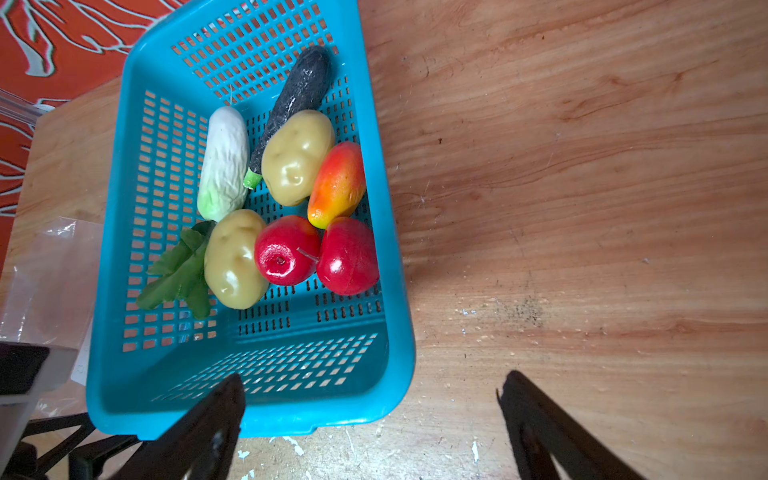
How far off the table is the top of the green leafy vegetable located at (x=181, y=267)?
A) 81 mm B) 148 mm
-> A
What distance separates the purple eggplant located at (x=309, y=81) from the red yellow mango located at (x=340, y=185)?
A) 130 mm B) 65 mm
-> A
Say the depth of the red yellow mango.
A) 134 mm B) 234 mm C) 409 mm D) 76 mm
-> B
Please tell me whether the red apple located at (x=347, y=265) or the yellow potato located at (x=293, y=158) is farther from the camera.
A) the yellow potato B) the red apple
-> A
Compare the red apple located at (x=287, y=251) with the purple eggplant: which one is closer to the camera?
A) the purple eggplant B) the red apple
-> B
